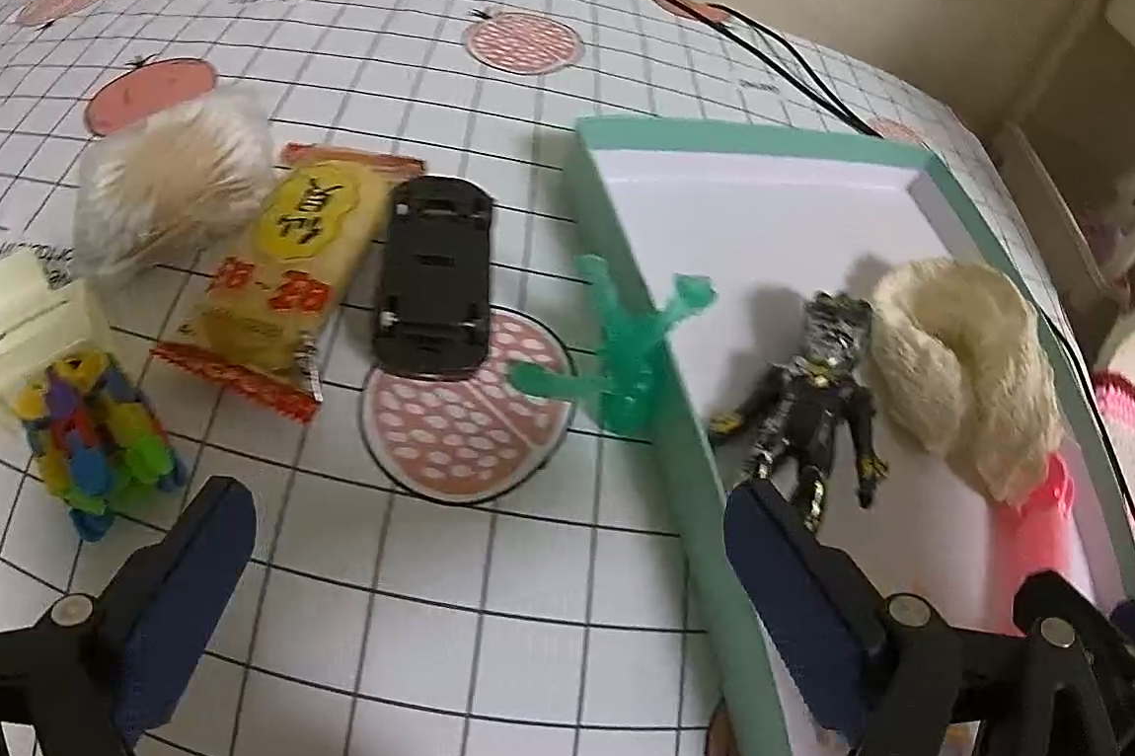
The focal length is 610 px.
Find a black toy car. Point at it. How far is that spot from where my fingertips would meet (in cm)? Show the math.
Where the fingertips would meet: pixel (484, 475), depth ≈ 13.1 cm
Black toy car: pixel (430, 308), depth ≈ 17.0 cm
Forward = object depth − fingertip depth = 17.0 − 13.1 = 3.9 cm
Right of the fingertips ≈ -1.5 cm
Down from the fingertips ≈ -3.7 cm
Straight-line distance = √(forward² + right² + down²) = √(3.9² + (-1.5)² + (-3.7)²) = 5.6 cm
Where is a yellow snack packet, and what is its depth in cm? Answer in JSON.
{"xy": [250, 335], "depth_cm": 16.4}
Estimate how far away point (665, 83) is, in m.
0.306
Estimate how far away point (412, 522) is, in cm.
16.1
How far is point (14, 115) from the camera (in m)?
0.237
